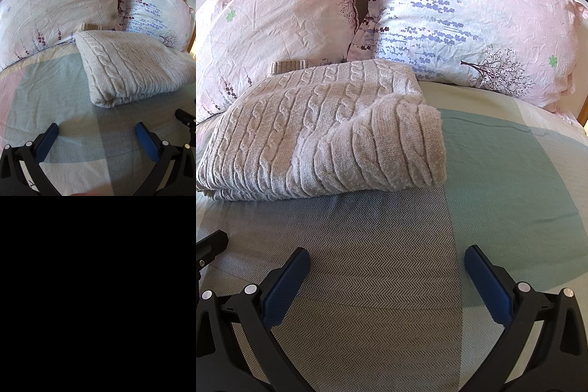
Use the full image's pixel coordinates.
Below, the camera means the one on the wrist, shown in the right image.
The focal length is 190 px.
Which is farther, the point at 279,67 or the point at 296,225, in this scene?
the point at 279,67

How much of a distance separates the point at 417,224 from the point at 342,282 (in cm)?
6.2

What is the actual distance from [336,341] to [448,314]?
0.236 ft

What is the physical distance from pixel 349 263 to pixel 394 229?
37 mm

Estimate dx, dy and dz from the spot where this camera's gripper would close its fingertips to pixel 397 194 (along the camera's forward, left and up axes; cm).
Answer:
(0.2, -0.6, 4.1)

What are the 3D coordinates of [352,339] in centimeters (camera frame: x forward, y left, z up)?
(8.5, 2.4, -8.7)

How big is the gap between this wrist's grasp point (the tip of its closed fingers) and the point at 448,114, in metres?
0.150

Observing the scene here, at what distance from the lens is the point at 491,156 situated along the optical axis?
0.149 meters

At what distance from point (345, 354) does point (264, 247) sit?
0.095 meters

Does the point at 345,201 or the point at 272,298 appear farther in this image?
the point at 345,201

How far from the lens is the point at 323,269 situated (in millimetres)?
107

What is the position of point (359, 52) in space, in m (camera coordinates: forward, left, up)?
(0.213, 0.047, 0.215)

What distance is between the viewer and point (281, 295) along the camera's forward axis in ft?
0.220

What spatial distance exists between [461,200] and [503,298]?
8.0 cm

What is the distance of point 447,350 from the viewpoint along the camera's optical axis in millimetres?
81

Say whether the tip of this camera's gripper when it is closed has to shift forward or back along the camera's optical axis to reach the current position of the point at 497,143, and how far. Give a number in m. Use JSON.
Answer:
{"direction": "forward", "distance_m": 0.029}

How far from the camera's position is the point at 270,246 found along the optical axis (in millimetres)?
112

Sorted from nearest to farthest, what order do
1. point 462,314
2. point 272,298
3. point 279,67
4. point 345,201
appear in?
1. point 272,298
2. point 462,314
3. point 345,201
4. point 279,67

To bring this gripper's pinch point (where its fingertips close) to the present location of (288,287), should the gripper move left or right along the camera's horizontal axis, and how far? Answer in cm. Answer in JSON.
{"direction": "left", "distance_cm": 5.1}

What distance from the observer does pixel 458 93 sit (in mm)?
211

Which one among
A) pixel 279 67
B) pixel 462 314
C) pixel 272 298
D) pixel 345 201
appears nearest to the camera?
pixel 272 298

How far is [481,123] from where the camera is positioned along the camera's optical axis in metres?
0.170

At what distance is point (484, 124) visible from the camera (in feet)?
0.557

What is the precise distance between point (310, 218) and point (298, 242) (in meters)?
0.020

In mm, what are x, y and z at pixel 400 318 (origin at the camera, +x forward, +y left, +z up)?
(93, -6, -73)

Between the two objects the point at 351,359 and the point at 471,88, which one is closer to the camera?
the point at 351,359

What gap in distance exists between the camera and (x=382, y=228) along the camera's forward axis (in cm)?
12.0
